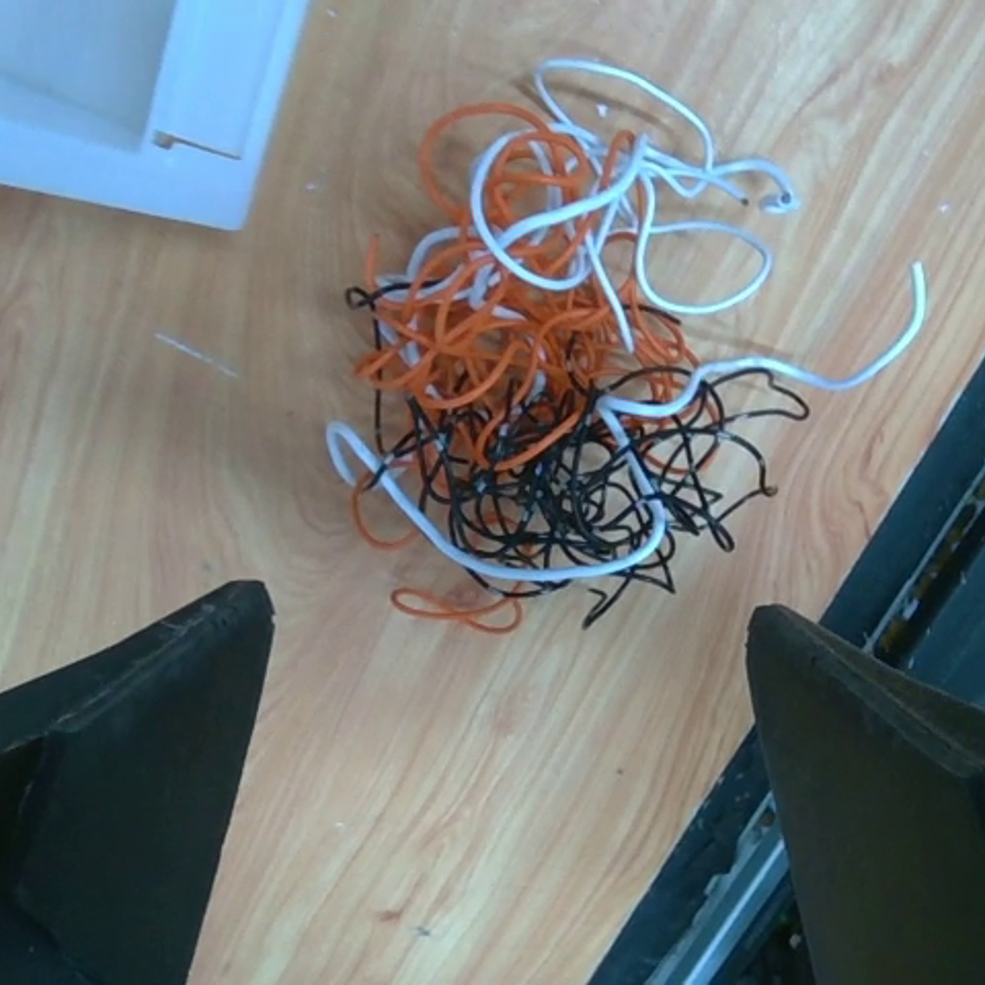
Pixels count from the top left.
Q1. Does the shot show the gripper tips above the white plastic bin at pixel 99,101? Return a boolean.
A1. False

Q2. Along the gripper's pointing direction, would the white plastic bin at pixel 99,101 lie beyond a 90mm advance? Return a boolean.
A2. True

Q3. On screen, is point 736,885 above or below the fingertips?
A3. Below

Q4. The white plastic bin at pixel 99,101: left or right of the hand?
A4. Left

